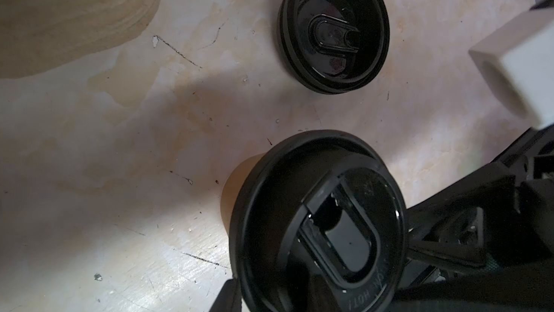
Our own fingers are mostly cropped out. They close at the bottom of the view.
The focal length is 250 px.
> How should I move, left or right, to get my gripper in line with the black lid at (332, 33)? Reply in plain English.
Hmm, right.
> Advance the TCP 37 centimeters along its approach direction: would it remain short of the black lid at (332, 33)? Write 1 for yes and 0 for no.
0
> The black lid at (332, 33) - up or down from the tool axis in the wrist image? Reply in plain English.
Up from the camera's view.
